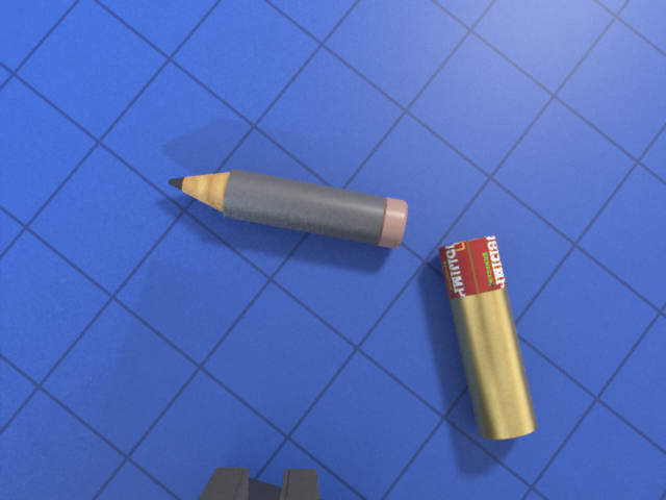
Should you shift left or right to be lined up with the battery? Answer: right
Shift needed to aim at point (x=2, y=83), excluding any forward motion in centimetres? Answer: 10.9 centimetres left / 11.3 centimetres up
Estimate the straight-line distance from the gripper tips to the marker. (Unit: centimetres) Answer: 11.2 centimetres
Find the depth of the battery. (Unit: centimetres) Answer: 21.9 centimetres
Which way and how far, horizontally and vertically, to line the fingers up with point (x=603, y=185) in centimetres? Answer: 12.2 centimetres right / 7.5 centimetres up
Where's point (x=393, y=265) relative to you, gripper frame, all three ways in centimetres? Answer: 4.0 centimetres right / 4.4 centimetres up / 10.7 centimetres forward
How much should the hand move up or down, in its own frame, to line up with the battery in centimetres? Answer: 2.0 centimetres up
